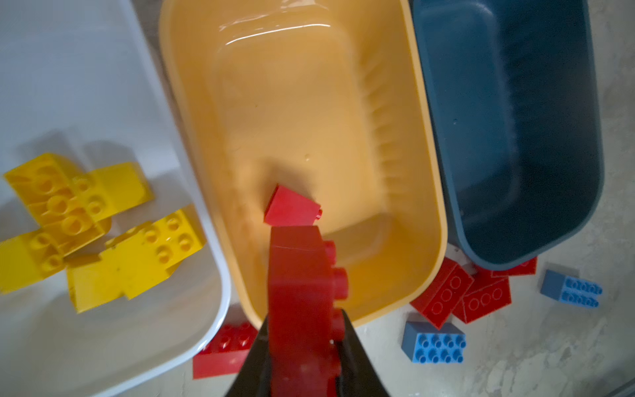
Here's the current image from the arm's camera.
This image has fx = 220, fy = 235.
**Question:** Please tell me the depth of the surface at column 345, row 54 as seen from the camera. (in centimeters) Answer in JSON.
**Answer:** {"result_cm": 20.3}

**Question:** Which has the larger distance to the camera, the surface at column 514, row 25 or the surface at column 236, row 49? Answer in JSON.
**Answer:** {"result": "surface at column 514, row 25"}

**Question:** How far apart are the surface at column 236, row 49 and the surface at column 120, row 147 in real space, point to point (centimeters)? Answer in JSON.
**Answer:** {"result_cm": 11.9}

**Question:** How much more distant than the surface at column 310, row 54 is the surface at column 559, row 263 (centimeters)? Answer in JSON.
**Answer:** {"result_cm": 9.8}

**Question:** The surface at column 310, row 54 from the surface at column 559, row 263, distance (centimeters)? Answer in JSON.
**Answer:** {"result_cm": 40.1}

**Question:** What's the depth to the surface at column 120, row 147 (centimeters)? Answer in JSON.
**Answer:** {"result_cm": 17.9}

